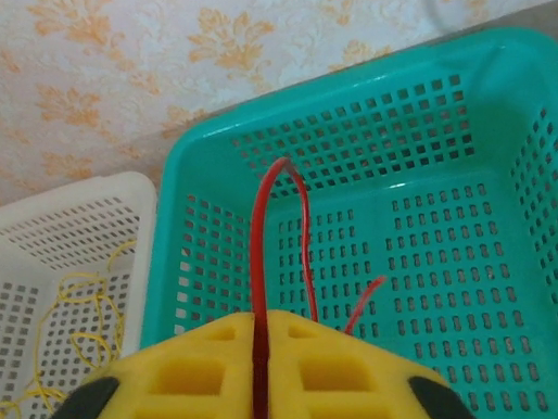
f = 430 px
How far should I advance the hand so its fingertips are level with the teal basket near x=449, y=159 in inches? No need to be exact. 9 in.
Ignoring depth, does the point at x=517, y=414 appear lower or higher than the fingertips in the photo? Lower.
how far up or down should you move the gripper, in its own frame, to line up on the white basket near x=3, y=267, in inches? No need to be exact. Down 8 in.
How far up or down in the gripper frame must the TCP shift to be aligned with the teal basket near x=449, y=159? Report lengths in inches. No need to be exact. Down 2 in.
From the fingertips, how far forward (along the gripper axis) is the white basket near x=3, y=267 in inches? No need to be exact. 11 in.
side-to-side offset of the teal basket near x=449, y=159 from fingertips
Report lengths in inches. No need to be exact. Right 5 in.
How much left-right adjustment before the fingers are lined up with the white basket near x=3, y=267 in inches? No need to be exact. Left 11 in.
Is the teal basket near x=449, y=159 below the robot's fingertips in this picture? No.
